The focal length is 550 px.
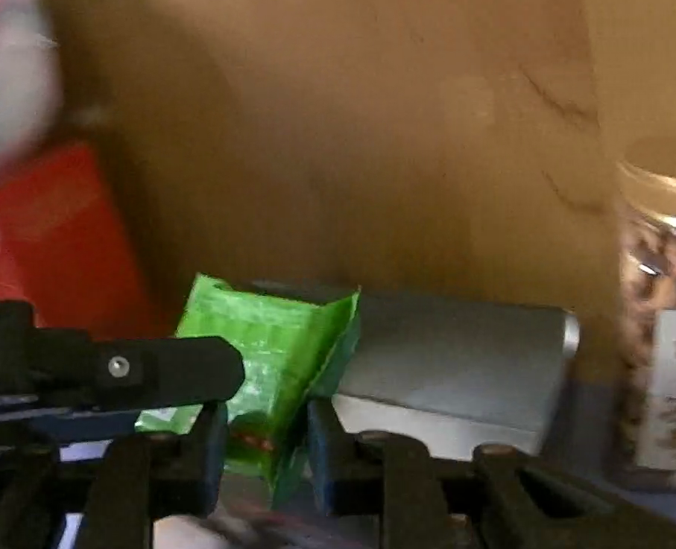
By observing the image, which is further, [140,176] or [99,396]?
[140,176]

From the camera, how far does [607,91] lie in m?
0.244

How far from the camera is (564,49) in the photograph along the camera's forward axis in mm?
241

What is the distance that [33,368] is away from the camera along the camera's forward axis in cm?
10.0

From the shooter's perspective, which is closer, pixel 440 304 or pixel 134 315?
pixel 440 304

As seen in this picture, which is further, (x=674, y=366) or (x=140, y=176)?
(x=140, y=176)

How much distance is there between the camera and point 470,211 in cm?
31.2

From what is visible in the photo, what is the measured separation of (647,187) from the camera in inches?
7.66

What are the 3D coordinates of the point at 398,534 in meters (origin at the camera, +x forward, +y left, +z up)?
(0.066, -0.009, -0.033)

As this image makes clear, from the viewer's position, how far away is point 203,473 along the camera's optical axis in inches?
3.43

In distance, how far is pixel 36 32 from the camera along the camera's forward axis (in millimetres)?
305

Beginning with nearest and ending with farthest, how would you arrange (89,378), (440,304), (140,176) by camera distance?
(89,378) → (440,304) → (140,176)

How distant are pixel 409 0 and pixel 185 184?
0.208 meters

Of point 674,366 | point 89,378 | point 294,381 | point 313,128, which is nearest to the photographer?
point 89,378

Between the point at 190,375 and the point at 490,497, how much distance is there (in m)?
0.085

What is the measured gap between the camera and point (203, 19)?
1.002 feet

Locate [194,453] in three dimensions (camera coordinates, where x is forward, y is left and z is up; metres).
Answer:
(0.093, 0.025, -0.032)

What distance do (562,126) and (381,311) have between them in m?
0.136

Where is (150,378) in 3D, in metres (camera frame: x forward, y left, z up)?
(0.128, 0.045, -0.025)

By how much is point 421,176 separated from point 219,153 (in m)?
0.136

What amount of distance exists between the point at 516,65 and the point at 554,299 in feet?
0.462

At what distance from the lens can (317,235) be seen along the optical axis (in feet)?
1.196

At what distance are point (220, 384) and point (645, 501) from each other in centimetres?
21.4
